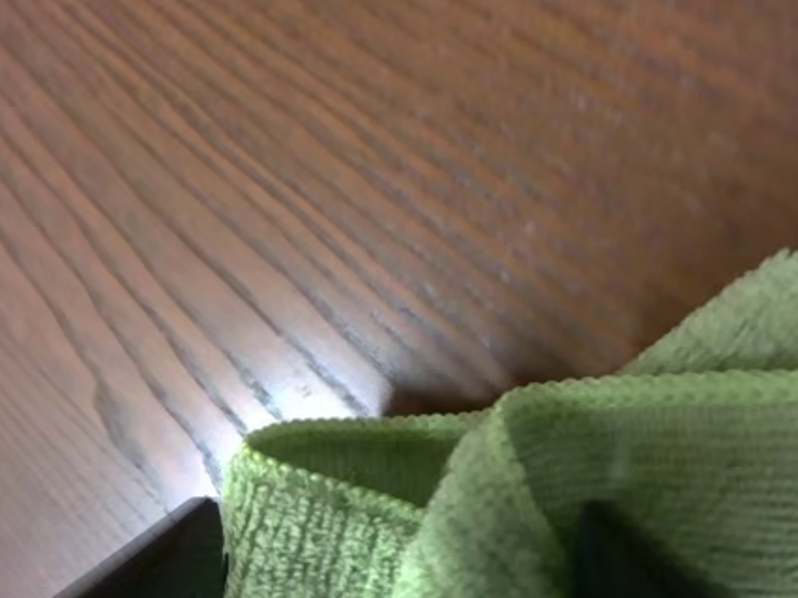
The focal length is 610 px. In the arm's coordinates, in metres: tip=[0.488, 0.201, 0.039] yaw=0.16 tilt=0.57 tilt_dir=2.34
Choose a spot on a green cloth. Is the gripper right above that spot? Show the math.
Green cloth: pixel (787, 437)
Spot straight below the gripper: (465, 481)
Offset right in the picture ~ 0.055 m
Offset up in the picture ~ 0.020 m
Picture right, in the arm's axes = (cos(yaw), sin(yaw)) = (cos(0.16), sin(0.16)) = (0.987, 0.159)
Picture up, in the arm's axes = (-sin(yaw), cos(yaw)) = (-0.159, 0.987)
Move = offset right * picture right + offset up * picture up = 0.055 * (0.987, 0.159) + 0.020 * (-0.159, 0.987) = (0.051, 0.028) m
Goal = tip + move = (0.488, 0.201) + (0.051, 0.028) = (0.539, 0.229) m
Distance to move = sqrt(0.051**2 + 0.028**2) = 0.058 m
Lined up (within 0.02 m)? 0.058 >= 0.02, so no
